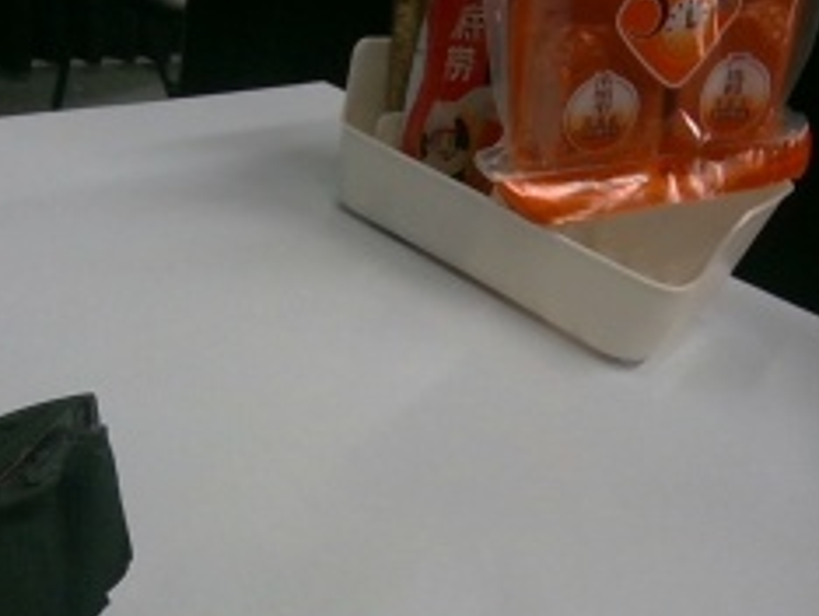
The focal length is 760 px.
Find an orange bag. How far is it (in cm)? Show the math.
Position in the image: (649, 120)
Edges: (505, 103), (785, 103)
Apparent span = 785 - 505 = 280 px
True span ≈ 13.8 cm
Depth = focal length · true span / apparent span = 760 · 13.8 / 280 = 37.5 cm
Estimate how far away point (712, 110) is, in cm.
36.3
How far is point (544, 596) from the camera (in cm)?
25.2
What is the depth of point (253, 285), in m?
0.36
